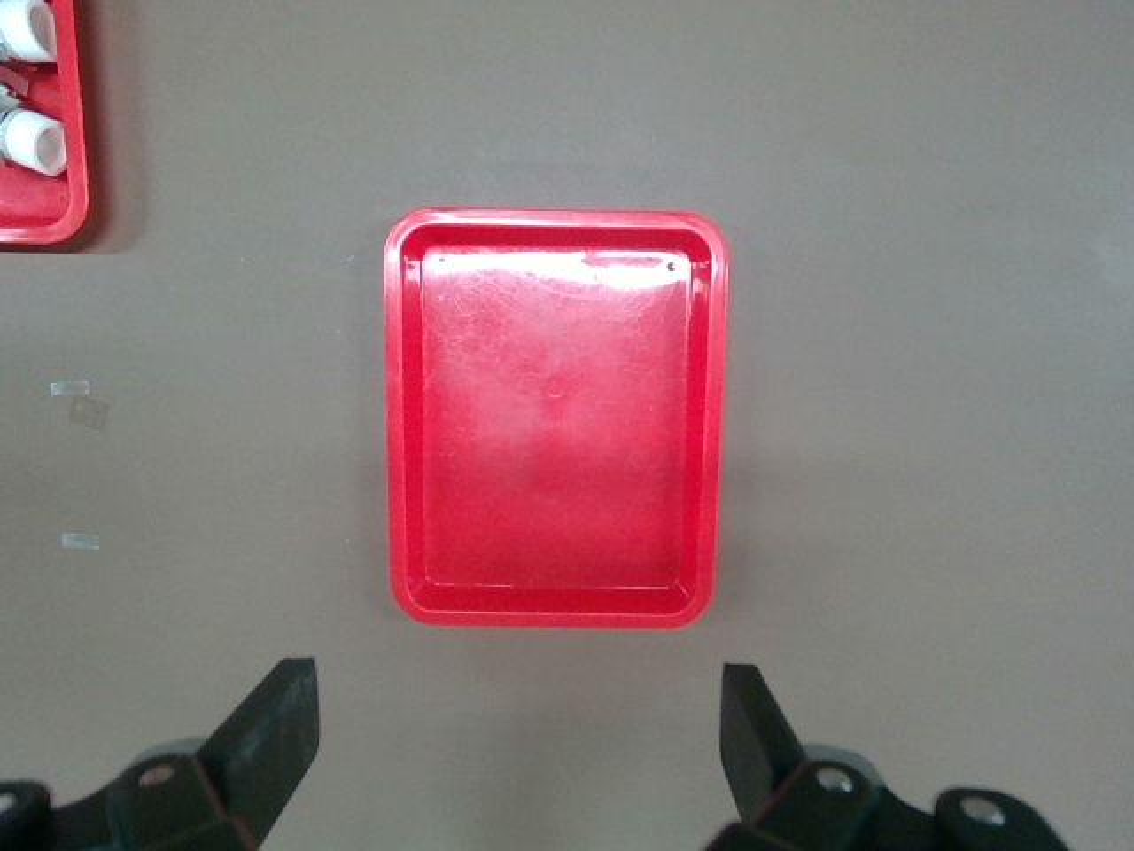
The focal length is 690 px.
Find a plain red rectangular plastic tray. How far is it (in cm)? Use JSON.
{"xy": [404, 426], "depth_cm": 54.4}
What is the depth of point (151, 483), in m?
0.577
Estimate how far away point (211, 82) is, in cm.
53.6
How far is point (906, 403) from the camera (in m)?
0.569
